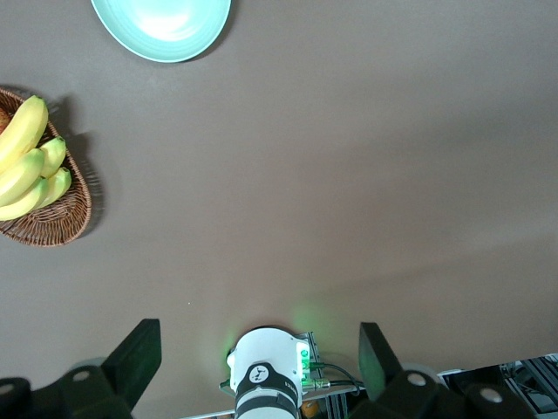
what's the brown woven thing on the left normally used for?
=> holding or carrying things
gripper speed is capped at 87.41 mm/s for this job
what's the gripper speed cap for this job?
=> 87.41 mm/s
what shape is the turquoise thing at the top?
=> round, like a circle
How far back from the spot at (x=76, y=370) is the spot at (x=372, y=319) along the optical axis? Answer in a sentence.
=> The front-to-back separation from the spot at (x=76, y=370) back to the spot at (x=372, y=319) is 24.7 inches.
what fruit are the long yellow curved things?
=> bananas
